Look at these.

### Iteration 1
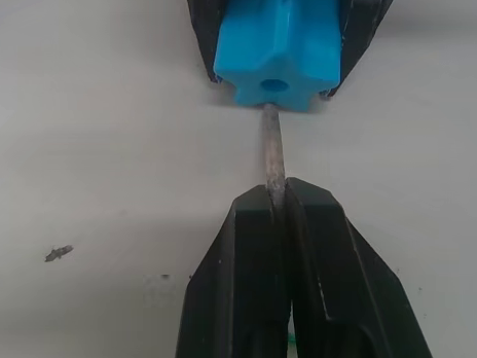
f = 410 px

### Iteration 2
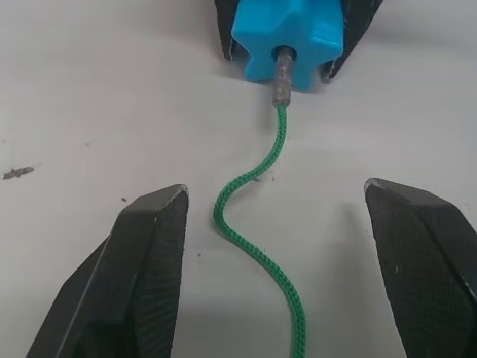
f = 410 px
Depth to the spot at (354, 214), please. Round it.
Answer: 4 in
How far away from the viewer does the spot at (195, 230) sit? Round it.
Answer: 4 in
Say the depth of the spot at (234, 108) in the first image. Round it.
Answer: 5 in
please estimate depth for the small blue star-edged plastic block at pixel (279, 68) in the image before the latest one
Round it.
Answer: 4 in
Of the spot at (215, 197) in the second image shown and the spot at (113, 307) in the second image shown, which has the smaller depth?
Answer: the spot at (113, 307) in the second image shown
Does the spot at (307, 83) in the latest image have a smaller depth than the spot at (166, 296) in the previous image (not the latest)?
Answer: no
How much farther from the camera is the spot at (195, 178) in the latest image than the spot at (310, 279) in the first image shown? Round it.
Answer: 2 in
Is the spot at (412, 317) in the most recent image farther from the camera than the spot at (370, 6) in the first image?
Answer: no
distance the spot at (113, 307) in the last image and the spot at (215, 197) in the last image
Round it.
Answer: 2 in
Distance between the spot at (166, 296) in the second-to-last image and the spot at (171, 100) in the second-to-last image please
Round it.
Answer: 2 in
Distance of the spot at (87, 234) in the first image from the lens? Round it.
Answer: 4 in
